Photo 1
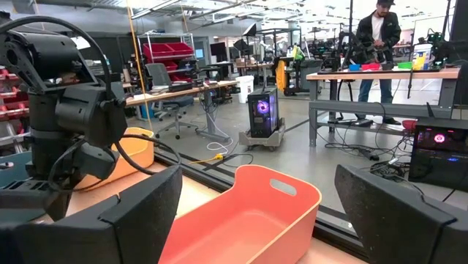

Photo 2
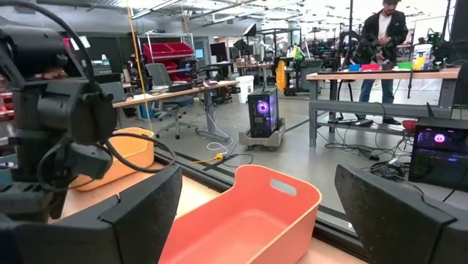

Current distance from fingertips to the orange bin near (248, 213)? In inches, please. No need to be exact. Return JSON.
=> {"estimate_in": 11}
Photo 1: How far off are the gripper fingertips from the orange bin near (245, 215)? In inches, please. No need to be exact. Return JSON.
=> {"estimate_in": 11}
